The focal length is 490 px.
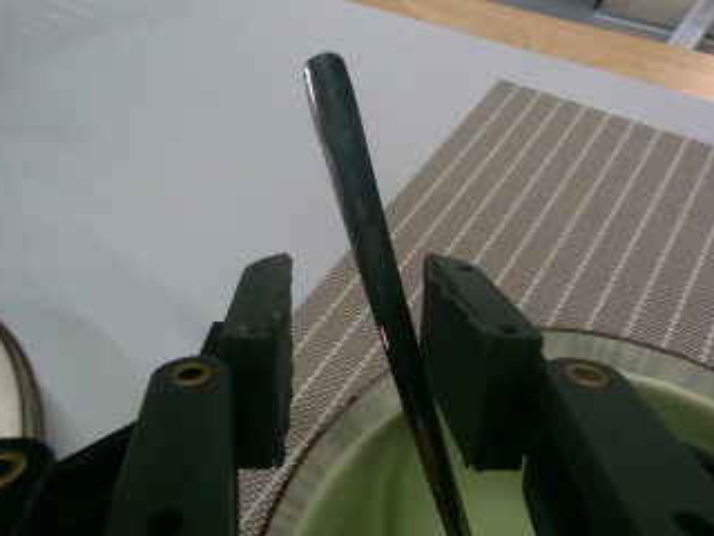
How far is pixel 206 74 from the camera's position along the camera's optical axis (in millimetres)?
315

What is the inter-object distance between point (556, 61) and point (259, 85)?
0.601ft

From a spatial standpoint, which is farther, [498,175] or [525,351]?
[498,175]

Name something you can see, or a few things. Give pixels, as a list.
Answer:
- dark spoon handle [369, 235]

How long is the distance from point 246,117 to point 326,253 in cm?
11.6

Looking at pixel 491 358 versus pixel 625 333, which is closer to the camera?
pixel 491 358

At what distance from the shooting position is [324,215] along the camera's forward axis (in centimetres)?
23.9

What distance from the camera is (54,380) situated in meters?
0.193

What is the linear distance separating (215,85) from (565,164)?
0.703ft

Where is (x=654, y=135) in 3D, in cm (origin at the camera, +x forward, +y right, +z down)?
(26.4, 15.4, -6.9)

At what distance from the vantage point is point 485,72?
0.301 meters

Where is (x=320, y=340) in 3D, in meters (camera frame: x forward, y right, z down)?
(0.200, -0.016, 0.030)

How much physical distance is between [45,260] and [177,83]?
0.149 meters

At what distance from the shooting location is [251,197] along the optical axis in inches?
9.79

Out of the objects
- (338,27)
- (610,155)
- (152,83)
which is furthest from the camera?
(338,27)

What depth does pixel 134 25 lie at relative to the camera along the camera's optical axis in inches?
14.08

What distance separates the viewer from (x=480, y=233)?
23.0 cm

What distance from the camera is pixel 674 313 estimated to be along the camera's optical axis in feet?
0.667
